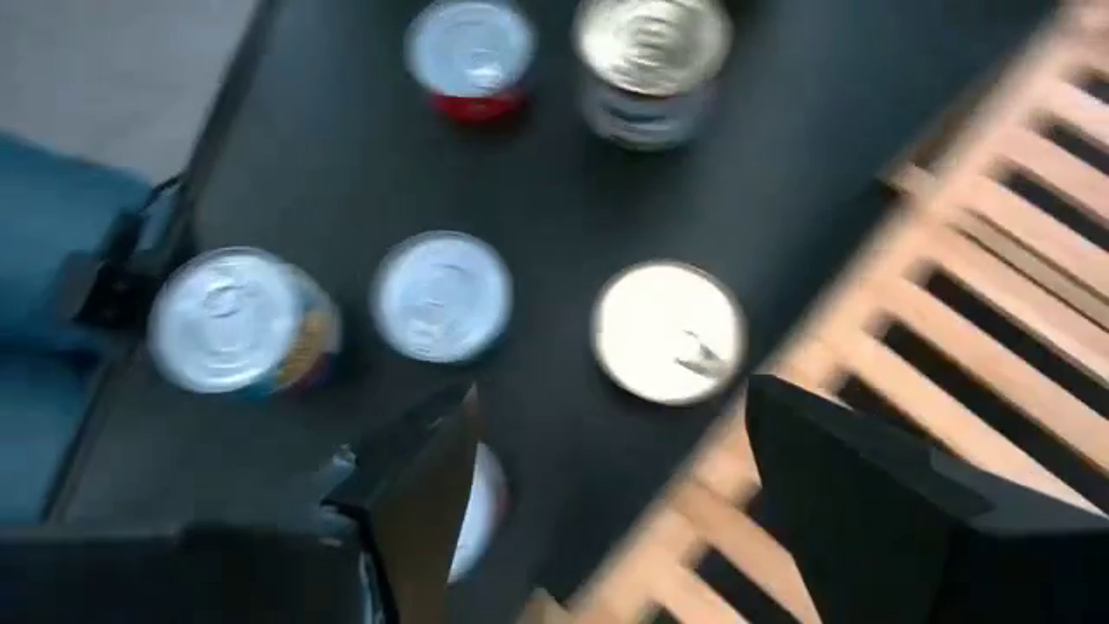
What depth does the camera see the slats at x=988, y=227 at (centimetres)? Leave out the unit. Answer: 21.3
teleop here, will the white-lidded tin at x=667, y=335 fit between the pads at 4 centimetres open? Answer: no
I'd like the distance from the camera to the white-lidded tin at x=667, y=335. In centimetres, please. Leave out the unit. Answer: 33.9
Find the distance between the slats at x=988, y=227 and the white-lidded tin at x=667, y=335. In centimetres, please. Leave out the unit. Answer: 16.5
